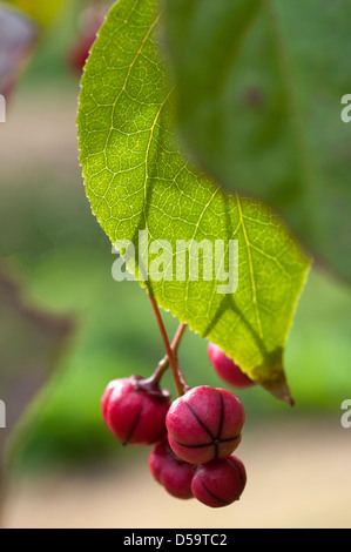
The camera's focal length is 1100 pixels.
Input: Let me know whether the berry cluster exceeds 1cm in width.
Output: Yes.
Input: Judging by the image, how wide do you think the pink fruit at pixel (x=204, y=424) is? In centimetres, please.
Output: Approx. 1.2cm.
Input: From the camera, how far is the pink fruit at pixel (x=204, y=424)? In centimetres, please.
Output: Approx. 16.2cm.
Input: Camera distance of the thin stem at pixel (x=167, y=348)? In centimetres, please.
Output: Approx. 17.1cm.
